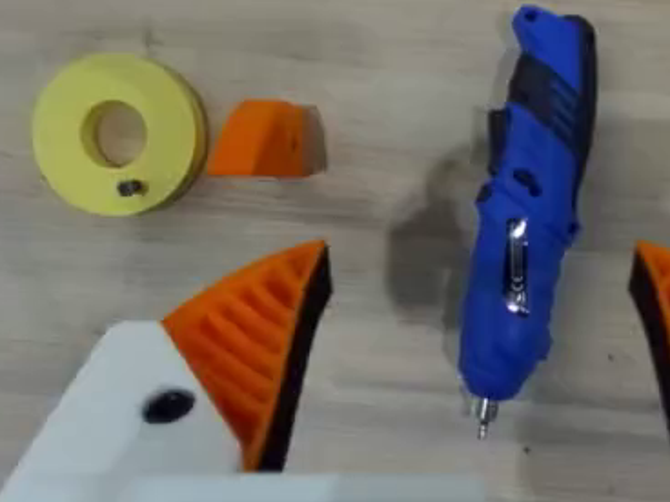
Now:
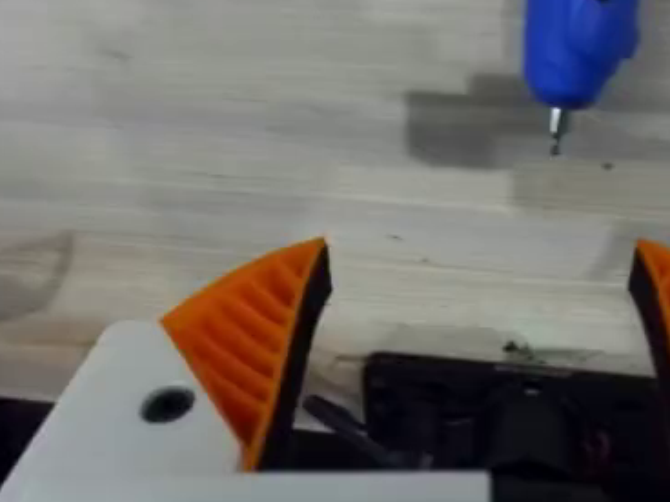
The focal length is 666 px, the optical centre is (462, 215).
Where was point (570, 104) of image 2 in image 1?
[497, 396]
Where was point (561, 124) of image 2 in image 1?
[489, 413]
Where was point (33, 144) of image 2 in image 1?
out of view
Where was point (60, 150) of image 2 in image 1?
[22, 416]
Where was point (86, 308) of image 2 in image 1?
out of view
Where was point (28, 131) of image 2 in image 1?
out of view
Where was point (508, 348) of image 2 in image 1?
out of view
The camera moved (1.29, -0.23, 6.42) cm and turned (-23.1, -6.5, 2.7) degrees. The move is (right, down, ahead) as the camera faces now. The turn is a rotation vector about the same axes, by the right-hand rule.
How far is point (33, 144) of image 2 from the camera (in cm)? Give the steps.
In image 1: out of view, so can't triangulate
Estimated depth ≈ 36.3 cm
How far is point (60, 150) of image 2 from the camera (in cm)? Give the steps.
In image 1: (22, 416)
Lens distortion: small
Corrected for the turn = (22, 416) rotated by (23.1, 6.5, -2.7) degrees = (141, 154)
Disparity in x = 141 - 60 = 81 px
Pixels from centre = 141 - 462 = -321 px
Depth = (focal length × move right - pixels from centre × move ahead) / disparity = (666 × 1.29 - (-321) × 6.42) / 81 = (859.14 - (-2060.82)) / 81 = 2919.96 / 81 = 36.0 cm
